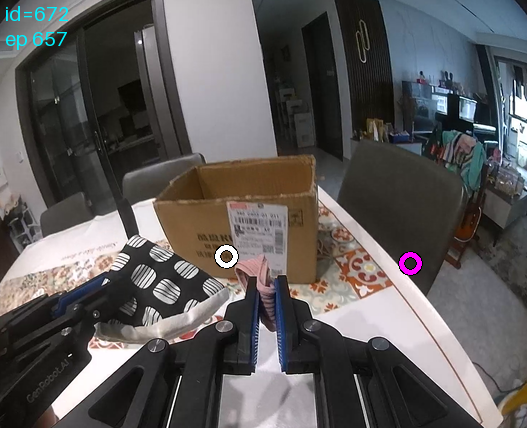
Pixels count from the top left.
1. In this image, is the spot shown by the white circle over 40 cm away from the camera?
no
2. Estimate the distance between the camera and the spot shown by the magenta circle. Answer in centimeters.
approximately 35.1 cm
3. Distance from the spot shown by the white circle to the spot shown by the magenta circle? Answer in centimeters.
approximately 33.8 cm
